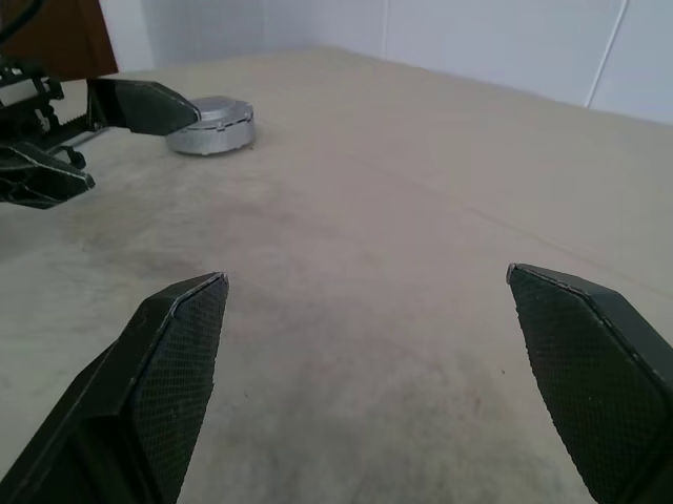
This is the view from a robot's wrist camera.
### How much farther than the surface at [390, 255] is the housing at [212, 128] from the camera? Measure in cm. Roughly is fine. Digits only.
11

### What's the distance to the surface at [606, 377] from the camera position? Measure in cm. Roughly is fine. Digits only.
7

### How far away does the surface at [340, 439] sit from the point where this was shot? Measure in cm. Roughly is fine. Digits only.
16

